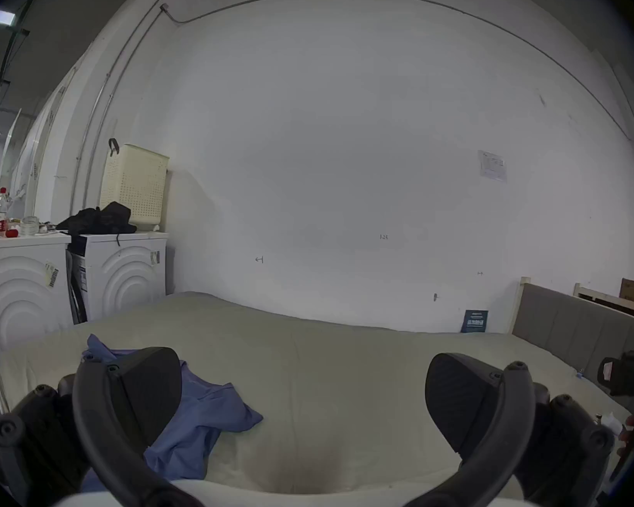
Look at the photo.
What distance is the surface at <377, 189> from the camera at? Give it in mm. Somewhere near 1067 millimetres.
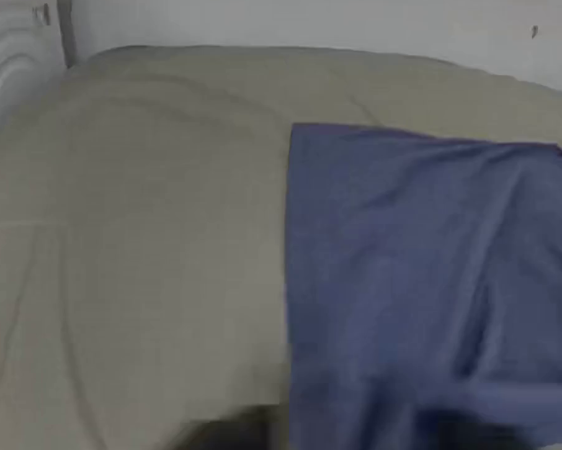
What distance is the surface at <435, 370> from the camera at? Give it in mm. Somewhere near 180 millimetres.
